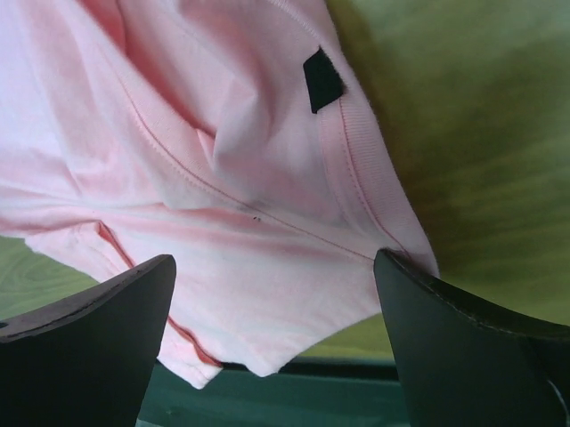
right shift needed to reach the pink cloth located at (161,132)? No
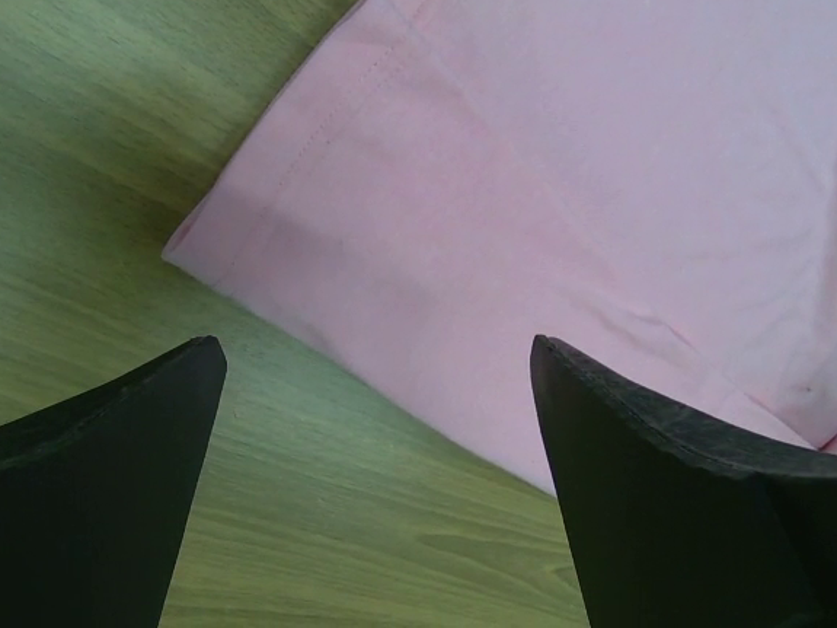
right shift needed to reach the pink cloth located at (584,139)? Yes
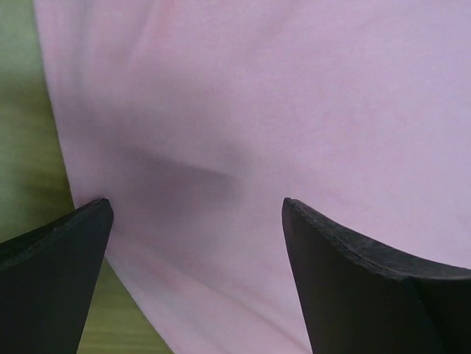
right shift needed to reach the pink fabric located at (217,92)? Yes
